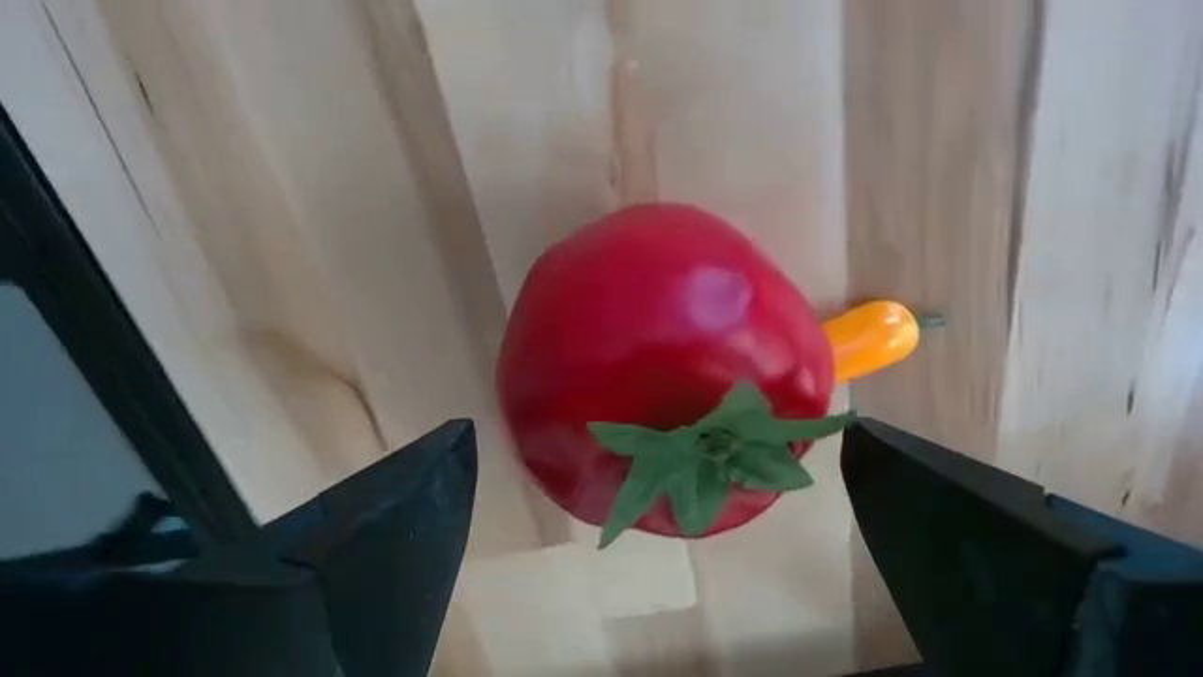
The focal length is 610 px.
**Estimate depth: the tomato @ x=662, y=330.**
4.0in

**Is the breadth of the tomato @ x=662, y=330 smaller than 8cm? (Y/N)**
Y

